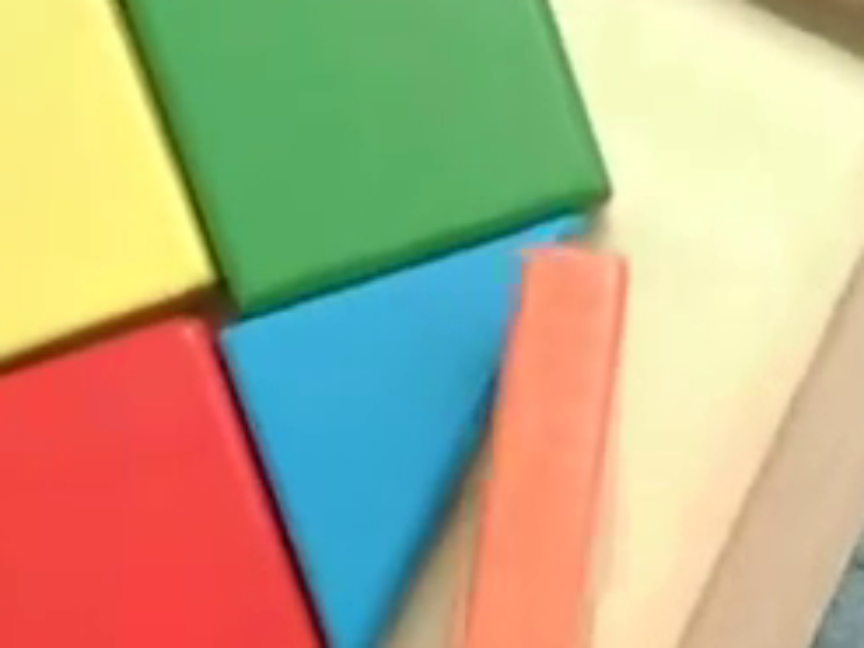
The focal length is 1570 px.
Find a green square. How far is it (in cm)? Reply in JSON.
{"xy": [337, 15], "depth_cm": 13.8}
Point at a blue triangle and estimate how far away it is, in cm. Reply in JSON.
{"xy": [362, 383], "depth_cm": 14.0}
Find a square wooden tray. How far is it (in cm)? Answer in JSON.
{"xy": [827, 75], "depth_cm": 14.8}
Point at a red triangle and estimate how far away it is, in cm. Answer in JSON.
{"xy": [12, 586], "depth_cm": 14.1}
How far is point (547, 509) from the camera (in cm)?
13.8
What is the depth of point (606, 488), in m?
0.149
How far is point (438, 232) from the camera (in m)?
0.139
